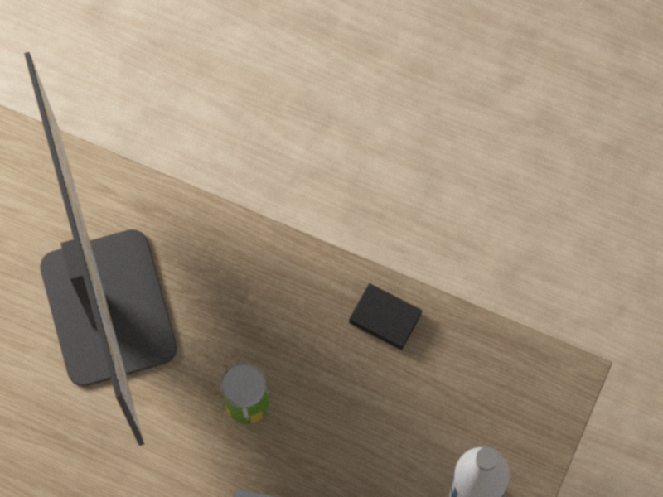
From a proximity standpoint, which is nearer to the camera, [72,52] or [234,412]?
[234,412]

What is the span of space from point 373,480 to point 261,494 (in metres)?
0.176

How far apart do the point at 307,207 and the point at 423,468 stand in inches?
35.54

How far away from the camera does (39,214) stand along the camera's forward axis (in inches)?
129.24

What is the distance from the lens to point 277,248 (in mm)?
3262

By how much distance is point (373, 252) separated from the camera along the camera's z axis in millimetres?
3920

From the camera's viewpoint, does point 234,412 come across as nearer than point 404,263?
Yes

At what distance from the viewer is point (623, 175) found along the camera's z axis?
3958 millimetres

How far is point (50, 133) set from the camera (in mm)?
2853

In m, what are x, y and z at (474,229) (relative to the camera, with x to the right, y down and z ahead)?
(0.264, -0.034, 3.931)

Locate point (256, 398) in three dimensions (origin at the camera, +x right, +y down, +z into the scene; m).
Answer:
(-0.108, 0.216, 3.069)

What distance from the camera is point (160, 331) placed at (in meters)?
3.215

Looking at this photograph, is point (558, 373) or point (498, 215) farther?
point (498, 215)

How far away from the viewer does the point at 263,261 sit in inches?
128.20

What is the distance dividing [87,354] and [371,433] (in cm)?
44.4

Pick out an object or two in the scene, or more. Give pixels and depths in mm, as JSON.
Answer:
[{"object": "monitor", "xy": [120, 287], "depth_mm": 3236}, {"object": "can", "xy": [244, 393], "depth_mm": 3071}]

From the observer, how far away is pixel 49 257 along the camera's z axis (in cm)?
325.2

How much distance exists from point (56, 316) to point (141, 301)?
13.0 cm
